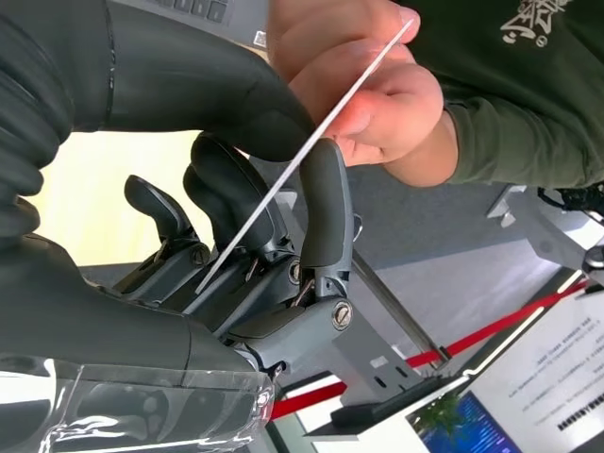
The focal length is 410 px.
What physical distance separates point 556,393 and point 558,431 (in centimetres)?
50.1

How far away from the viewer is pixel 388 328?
3.333 meters

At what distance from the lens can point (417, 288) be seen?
11.171 ft

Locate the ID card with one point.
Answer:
[294, 166]

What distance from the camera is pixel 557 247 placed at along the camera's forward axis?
2795 millimetres

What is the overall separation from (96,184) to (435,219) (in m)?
2.573

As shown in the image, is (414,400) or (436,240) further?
(436,240)

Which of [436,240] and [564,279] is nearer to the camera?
[436,240]

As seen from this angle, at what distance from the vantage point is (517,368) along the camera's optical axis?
5.836 metres

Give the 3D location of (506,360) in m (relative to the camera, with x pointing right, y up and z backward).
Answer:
(3.086, -2.017, -5.968)

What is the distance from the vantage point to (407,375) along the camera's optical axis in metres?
1.281

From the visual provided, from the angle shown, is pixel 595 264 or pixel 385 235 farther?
pixel 385 235

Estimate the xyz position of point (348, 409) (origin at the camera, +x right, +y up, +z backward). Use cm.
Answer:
(14.9, -57.7, -126.8)

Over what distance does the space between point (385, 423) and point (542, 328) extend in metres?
5.707

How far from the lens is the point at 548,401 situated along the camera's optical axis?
546.9 centimetres

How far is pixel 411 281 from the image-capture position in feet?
10.670

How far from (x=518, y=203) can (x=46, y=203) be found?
130.07 inches

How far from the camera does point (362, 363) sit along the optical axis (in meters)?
1.288
